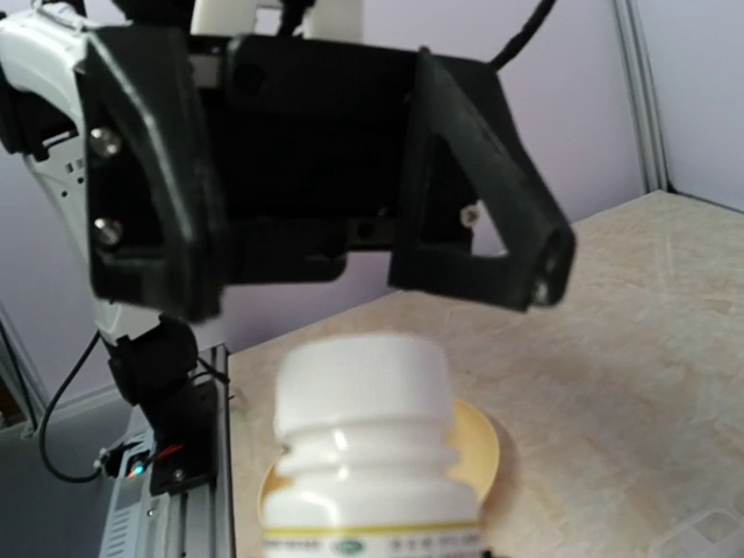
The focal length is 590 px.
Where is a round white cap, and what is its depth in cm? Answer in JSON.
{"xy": [352, 378], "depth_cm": 8.2}
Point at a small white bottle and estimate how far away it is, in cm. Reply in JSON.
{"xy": [365, 417], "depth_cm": 7.8}
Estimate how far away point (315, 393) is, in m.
0.08
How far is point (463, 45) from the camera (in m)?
0.79
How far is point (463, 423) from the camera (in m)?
0.49
